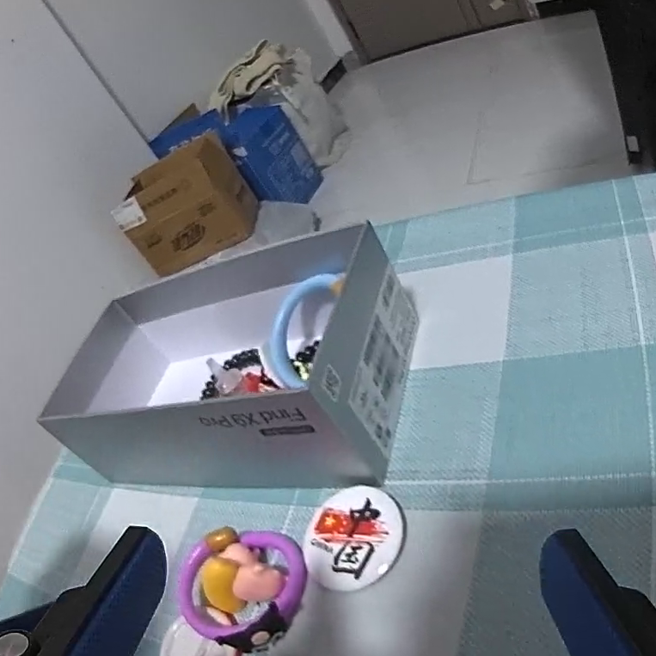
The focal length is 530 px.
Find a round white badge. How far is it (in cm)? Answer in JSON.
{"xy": [352, 542], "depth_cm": 19.2}
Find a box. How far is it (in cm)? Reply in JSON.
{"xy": [133, 413], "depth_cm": 21.0}
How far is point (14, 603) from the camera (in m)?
0.260
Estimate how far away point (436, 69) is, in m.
1.781
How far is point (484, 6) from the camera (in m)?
1.837
